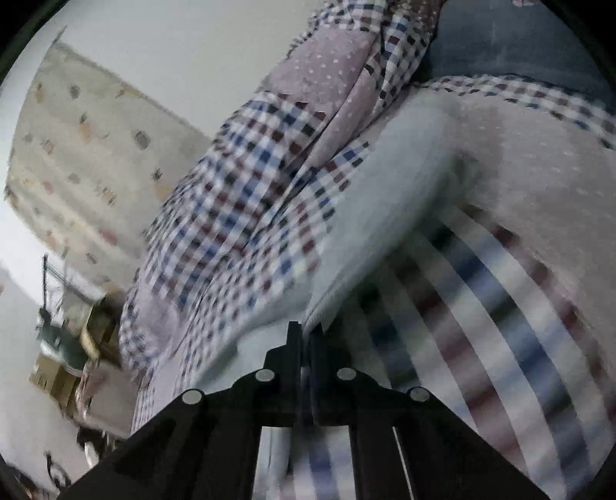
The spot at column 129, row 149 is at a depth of 728mm.
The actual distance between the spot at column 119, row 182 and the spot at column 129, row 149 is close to 177mm.
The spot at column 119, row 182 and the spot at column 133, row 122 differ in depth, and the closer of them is the spot at column 133, row 122.
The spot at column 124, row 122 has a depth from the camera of 638mm.
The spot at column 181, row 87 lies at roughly 626mm from the camera.
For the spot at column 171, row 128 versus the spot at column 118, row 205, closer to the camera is the spot at column 171, row 128.
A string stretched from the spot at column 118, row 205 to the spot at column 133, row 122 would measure 437mm.
